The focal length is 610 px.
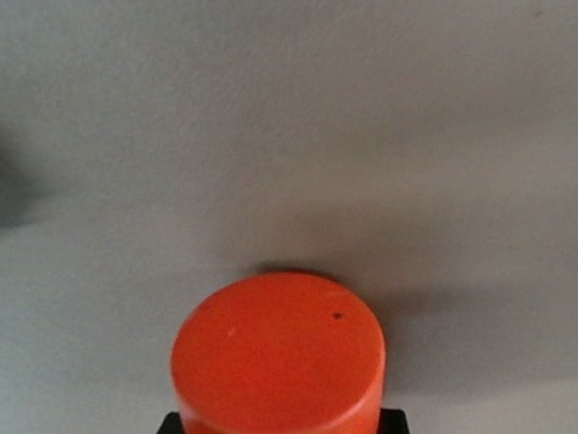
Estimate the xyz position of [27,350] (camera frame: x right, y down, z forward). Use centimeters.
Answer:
(-7.8, 4.0, 18.6)

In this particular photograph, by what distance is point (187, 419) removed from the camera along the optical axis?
0.405ft

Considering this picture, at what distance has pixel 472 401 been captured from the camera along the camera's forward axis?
0.547 ft

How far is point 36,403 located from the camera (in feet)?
0.667

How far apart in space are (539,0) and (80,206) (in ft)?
0.354

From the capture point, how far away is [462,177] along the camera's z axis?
123 mm

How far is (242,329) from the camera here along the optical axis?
0.435 feet

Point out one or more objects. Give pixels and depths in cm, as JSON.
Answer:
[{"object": "orange cylinder", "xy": [278, 411], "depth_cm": 11.7}]

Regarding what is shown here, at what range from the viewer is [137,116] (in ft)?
0.419

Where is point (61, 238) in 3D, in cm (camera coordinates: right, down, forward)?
(-5.6, 0.5, 15.4)

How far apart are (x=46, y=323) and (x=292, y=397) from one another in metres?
0.090

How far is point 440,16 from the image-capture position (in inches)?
4.08

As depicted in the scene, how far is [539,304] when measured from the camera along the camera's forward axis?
0.140 meters

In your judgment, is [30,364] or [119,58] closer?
[119,58]

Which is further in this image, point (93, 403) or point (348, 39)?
point (93, 403)

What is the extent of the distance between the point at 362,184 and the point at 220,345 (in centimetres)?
4.6

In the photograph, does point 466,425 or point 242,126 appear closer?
point 242,126

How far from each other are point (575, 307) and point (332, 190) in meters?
0.065
